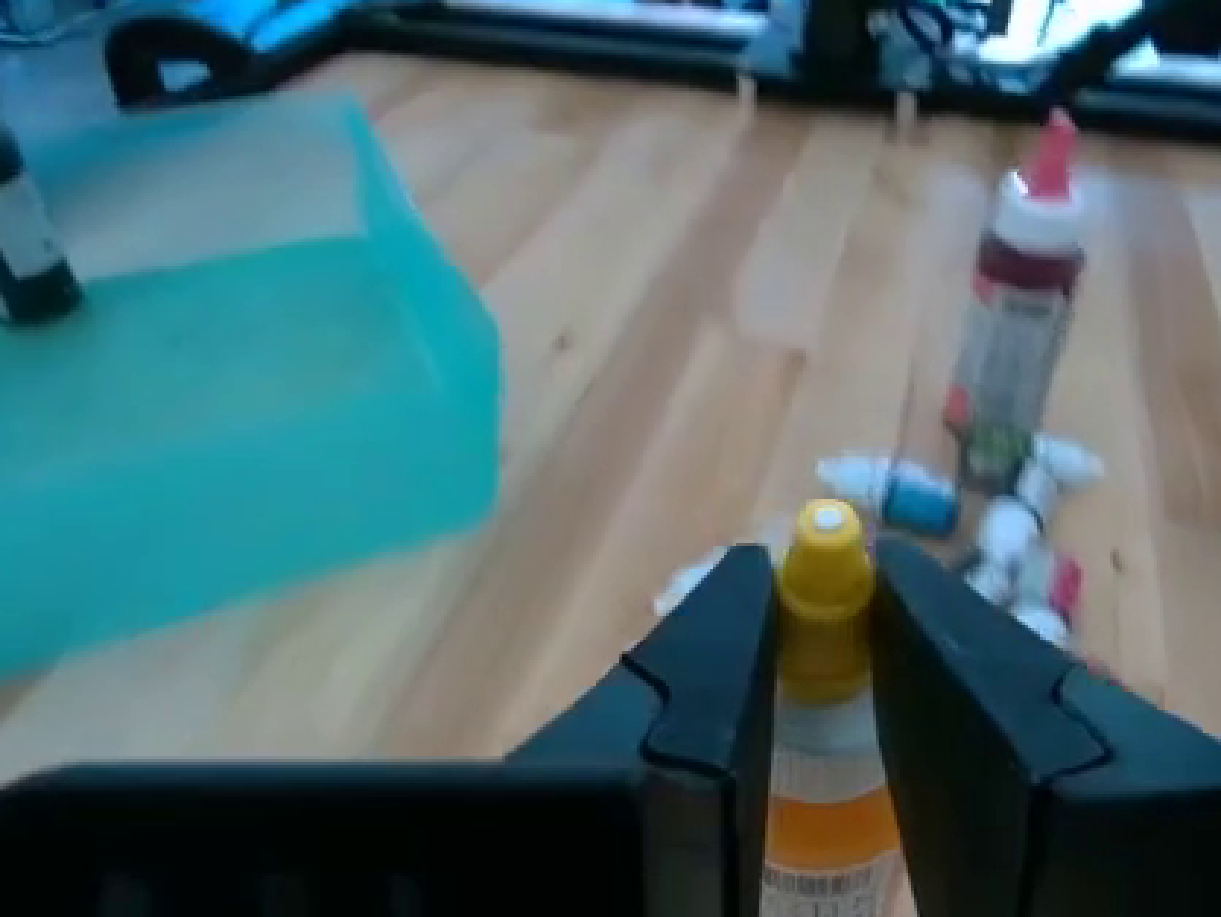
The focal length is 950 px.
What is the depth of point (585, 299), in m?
0.43
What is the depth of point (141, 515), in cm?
24.7
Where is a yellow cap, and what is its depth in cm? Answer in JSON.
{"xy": [825, 579], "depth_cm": 9.7}
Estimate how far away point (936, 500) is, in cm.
30.7
